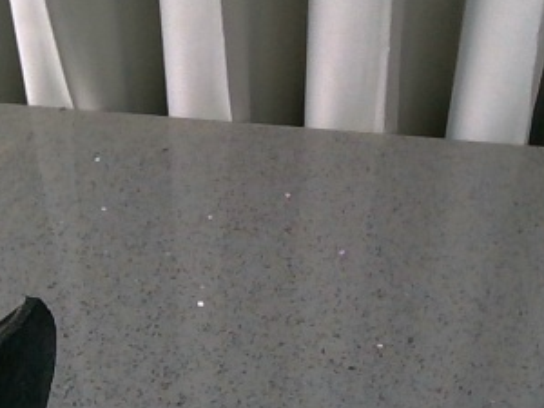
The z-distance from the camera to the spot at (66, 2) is 617 mm.
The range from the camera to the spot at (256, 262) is 499 mm.
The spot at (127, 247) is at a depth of 509 mm.
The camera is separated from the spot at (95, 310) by 455 mm.
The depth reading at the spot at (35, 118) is 673 mm.
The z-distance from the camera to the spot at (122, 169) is 600 mm.
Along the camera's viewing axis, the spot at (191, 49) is 633 mm out.
